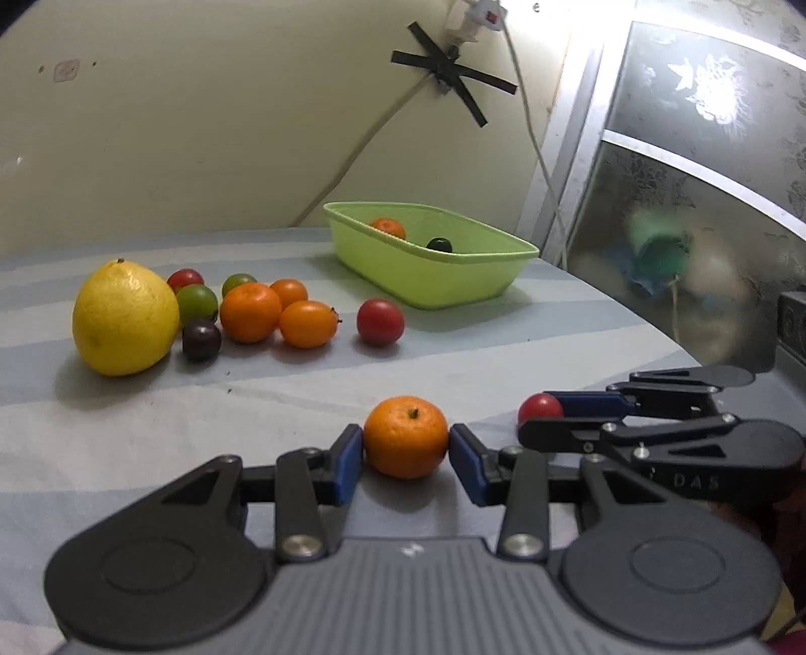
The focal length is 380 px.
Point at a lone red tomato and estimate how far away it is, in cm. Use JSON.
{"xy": [381, 321], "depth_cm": 23.2}
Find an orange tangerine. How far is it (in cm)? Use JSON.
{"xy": [405, 436], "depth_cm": 14.5}
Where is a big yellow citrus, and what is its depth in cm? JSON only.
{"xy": [124, 318], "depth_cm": 14.4}
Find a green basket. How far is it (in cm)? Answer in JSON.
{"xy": [428, 251], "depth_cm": 26.3}
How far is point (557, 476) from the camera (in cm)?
9.5
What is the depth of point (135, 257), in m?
0.298
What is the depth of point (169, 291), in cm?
17.7
